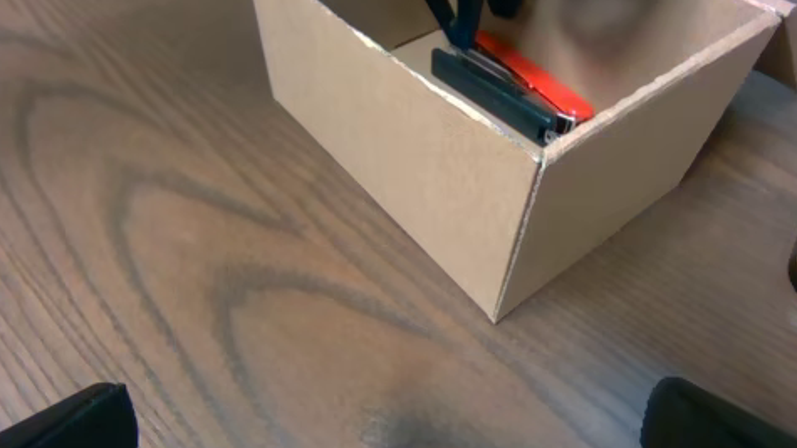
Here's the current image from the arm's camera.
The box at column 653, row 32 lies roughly 9 in from the fingertips.
